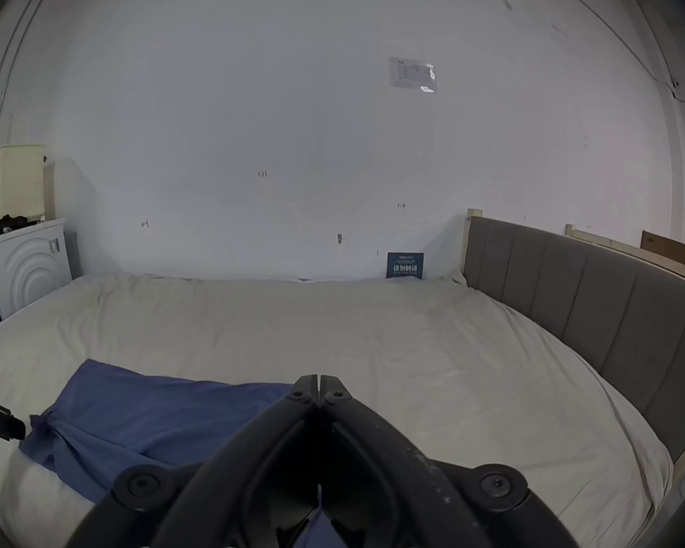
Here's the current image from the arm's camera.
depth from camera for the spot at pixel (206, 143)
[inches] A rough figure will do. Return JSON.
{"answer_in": 37}
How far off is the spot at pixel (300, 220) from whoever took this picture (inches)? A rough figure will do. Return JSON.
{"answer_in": 42}
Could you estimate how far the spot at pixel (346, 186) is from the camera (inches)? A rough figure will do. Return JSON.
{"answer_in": 41}
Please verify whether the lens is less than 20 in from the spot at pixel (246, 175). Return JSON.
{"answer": false}
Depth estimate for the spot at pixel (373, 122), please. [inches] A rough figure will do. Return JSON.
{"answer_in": 38}
